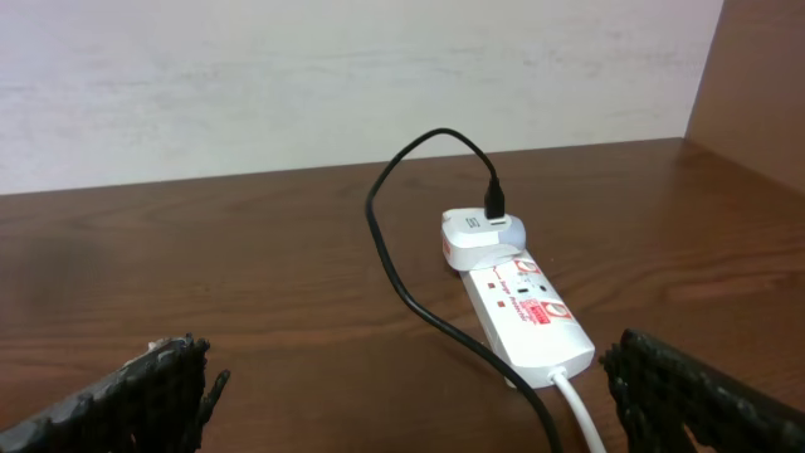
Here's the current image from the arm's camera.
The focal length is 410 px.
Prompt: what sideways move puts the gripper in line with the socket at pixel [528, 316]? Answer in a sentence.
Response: Compared with the fingertips, the socket at pixel [528, 316] sits off to the side by 3.7 inches to the right.

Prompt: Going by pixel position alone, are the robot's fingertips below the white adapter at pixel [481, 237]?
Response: Yes.

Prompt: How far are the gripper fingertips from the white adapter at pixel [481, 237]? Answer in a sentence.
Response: The gap between the jaw tips and the white adapter at pixel [481, 237] is about 10.0 inches.

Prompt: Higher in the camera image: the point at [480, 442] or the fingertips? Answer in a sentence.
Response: The fingertips are higher in the camera image.

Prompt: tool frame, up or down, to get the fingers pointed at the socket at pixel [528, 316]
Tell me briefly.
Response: Shift down.

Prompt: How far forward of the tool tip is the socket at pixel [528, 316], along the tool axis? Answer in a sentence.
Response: Ignoring sideways offset, the socket at pixel [528, 316] is ahead of the fingertips along the tool axis by 6.8 inches.

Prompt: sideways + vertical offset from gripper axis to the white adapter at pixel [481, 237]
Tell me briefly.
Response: Move 2.6 inches to the right and 3.1 inches down.

